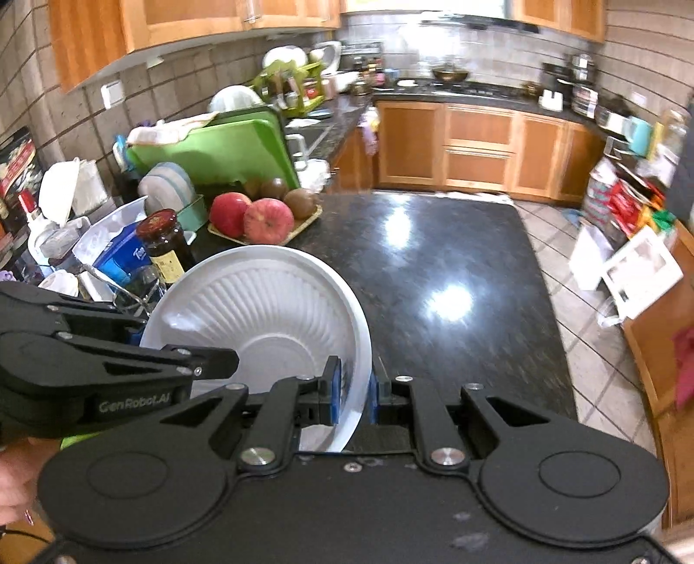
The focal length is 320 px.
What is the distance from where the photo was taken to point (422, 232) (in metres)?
0.54

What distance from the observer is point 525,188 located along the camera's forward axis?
238.0cm

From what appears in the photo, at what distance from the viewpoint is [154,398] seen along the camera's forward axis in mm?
105

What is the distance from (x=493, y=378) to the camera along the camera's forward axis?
334 millimetres

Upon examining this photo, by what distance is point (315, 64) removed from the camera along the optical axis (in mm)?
1712

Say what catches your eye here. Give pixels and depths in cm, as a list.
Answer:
- counter (434, 269): 47.1 cm
- green cutting board (217, 148): 57.4 cm
- red-lidded jar (163, 243): 39.9 cm

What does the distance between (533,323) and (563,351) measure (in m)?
0.06

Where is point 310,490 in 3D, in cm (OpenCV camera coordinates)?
(-0.8, 3.5, 4.7)

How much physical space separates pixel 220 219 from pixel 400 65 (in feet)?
8.81

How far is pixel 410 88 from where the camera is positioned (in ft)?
7.17

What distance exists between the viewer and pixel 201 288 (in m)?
0.17

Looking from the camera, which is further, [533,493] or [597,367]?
[597,367]

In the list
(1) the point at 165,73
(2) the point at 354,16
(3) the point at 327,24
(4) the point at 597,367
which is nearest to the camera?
(1) the point at 165,73

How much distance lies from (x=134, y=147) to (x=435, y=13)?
7.631 feet

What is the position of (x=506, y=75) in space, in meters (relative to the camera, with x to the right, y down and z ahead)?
(1.344, -1.865, 2.198)

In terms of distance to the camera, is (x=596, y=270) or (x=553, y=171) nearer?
(x=596, y=270)

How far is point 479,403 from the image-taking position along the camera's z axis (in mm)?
76

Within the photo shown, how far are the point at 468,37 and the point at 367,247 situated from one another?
2.72 m
